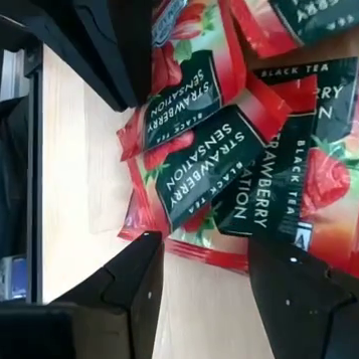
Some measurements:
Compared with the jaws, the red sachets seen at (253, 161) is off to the right.
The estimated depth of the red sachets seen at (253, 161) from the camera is 11.2 cm.
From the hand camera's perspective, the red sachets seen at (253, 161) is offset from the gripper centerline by 2.3 cm up.
